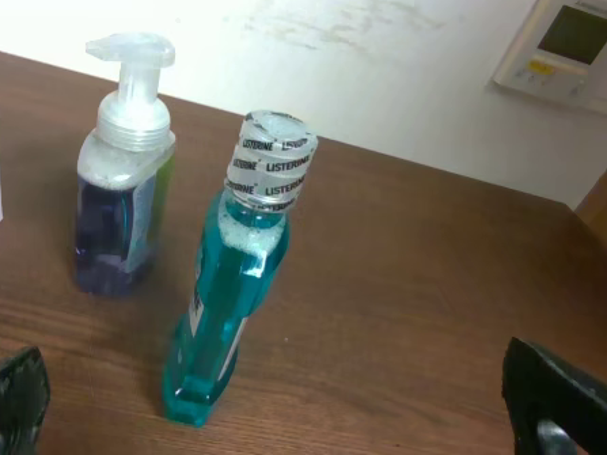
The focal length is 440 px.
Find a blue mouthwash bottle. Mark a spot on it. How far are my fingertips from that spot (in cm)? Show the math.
Where the fingertips would meet: at (257, 370), depth ≈ 9.5 cm
Blue mouthwash bottle: at (245, 232), depth ≈ 18.5 cm
Forward = object depth − fingertip depth = 18.5 − 9.5 = 9.0 cm
Right of the fingertips ≈ -0.5 cm
Down from the fingertips ≈ -2.5 cm
Straight-line distance = √(forward² + right² + down²) = √(9.0² + (-0.5)² + (-2.5)²) = 9.4 cm
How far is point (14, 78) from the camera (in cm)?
52.2
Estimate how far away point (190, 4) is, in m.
0.536
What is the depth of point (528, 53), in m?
0.565
